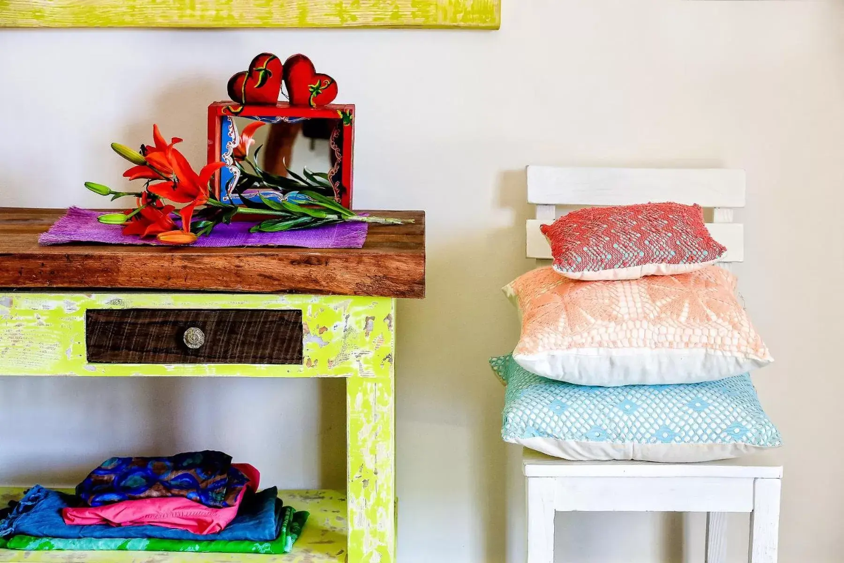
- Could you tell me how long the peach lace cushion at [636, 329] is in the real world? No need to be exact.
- Roughly 0.4 m at its longest.
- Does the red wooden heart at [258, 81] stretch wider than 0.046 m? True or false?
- True
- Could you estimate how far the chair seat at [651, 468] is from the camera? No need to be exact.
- Around 1.9 m.
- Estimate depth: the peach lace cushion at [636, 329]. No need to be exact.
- Around 1.8 m.
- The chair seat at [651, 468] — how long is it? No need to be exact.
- About 0.4 m.
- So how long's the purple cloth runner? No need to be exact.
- Approximately 0.5 m.
